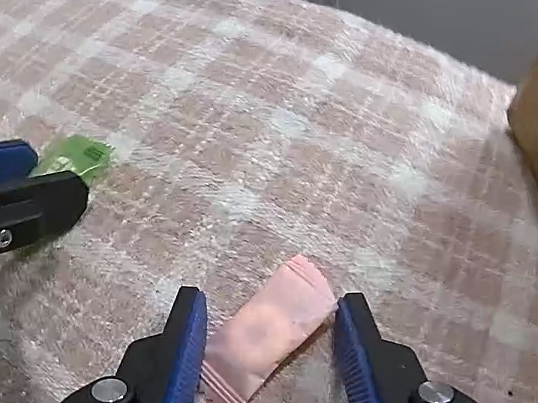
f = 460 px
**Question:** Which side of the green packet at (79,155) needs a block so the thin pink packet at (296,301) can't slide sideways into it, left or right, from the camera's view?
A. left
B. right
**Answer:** B.

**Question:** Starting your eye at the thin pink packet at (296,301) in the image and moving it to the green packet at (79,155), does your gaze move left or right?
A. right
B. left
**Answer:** B.

